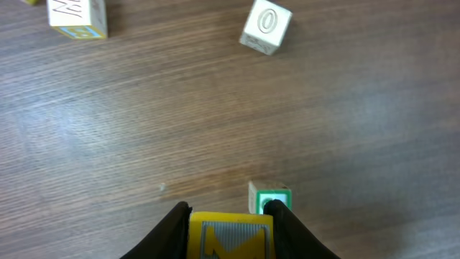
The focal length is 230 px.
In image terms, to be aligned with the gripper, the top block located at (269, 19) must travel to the left.
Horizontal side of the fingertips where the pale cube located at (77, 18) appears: left
